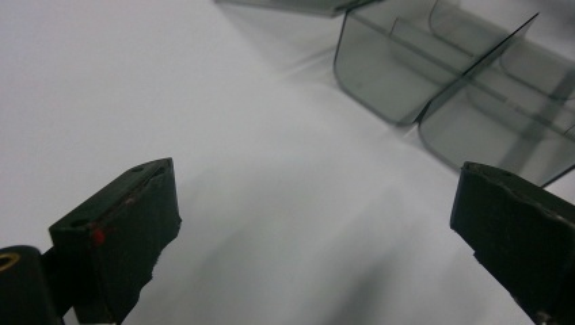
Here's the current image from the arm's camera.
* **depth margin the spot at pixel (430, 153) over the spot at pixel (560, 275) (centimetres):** 10
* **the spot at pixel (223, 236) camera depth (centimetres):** 12
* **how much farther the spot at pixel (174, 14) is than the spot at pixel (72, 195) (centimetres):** 9
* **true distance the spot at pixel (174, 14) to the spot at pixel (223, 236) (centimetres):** 18
